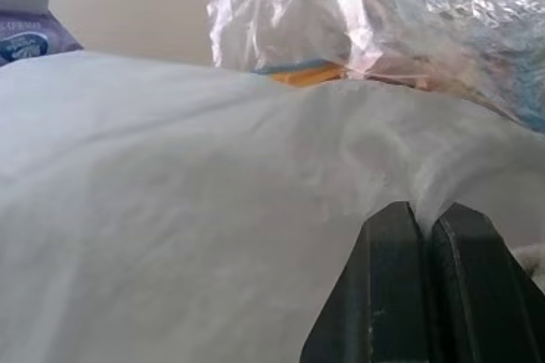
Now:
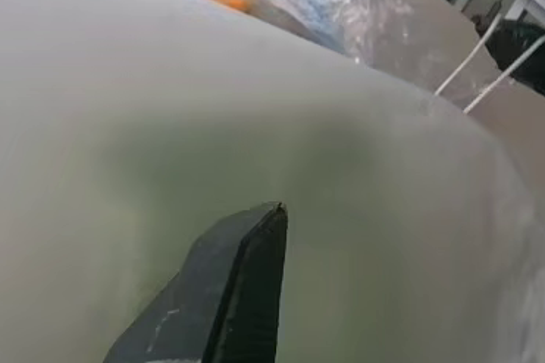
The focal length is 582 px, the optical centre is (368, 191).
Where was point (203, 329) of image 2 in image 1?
on the gripper
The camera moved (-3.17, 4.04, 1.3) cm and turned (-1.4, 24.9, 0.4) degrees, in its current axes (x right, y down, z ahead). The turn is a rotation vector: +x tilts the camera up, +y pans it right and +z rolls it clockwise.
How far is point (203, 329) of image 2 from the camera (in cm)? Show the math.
Same point in image 1: it moves with the camera, so can't triangulate
Depth by eye ≈ 6.3 cm
